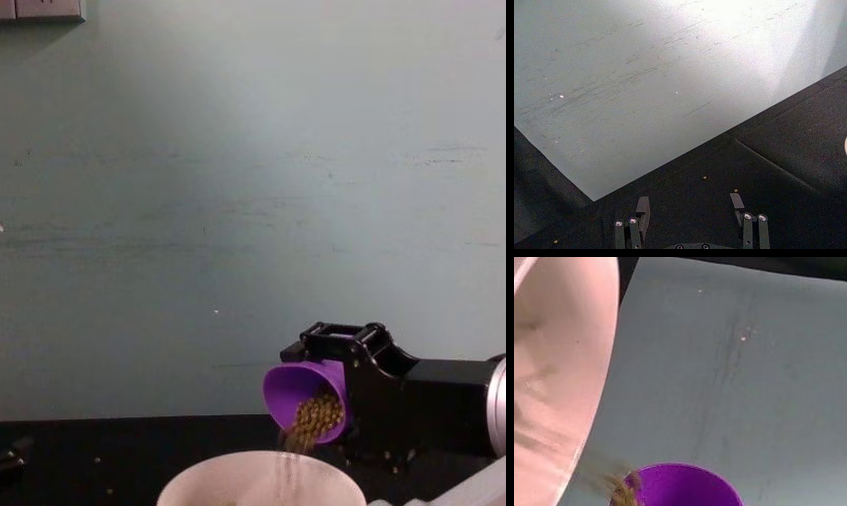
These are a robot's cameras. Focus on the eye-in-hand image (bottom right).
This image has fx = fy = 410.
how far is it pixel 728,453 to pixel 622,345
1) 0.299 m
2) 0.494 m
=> 1)
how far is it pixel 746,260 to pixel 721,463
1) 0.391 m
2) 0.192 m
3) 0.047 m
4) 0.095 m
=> 1)
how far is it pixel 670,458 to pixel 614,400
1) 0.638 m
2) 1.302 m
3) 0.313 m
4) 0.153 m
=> 4)
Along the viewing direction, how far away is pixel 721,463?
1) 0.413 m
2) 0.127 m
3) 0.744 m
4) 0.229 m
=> 3)
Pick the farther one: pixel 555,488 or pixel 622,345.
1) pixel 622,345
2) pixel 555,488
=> 1)
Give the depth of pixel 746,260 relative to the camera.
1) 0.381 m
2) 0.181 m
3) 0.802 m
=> 3)
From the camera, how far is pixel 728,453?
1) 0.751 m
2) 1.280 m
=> 1)
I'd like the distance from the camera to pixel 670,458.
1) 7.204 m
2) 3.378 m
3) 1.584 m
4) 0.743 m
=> 4)
